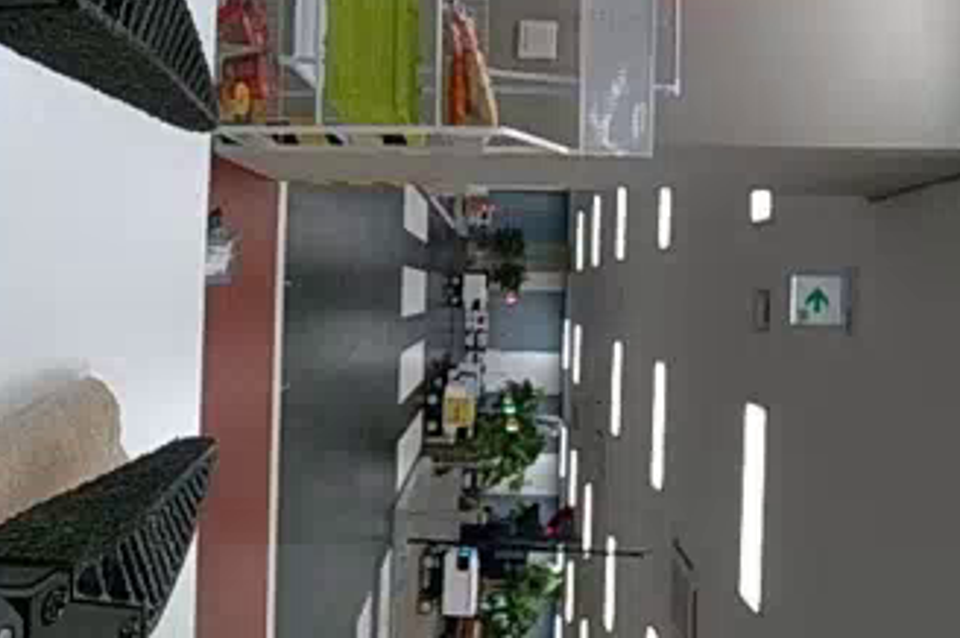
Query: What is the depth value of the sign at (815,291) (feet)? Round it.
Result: 10 ft.
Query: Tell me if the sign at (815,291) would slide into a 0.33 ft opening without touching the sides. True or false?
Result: False.
